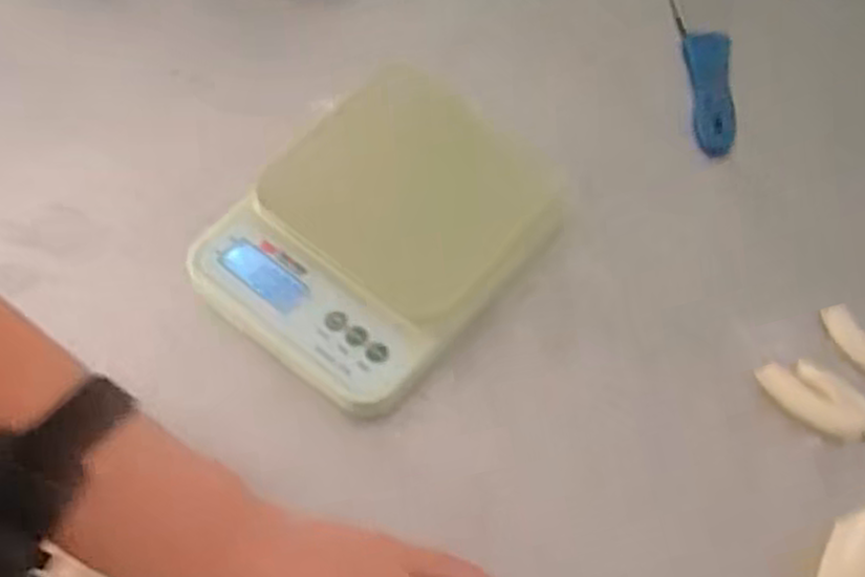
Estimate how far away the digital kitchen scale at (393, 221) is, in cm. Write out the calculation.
Edge pixels: (485, 121), (269, 353)
Actual size ~ 19.0 cm
Apparent size = sqrt((485 - 269)**2 + (353 - 121)**2) = 317 px
Focal length ~ 790 px
Depth = focal length * actual size / apparent size = 790 * 19.0 / 317 = 47.4 cm
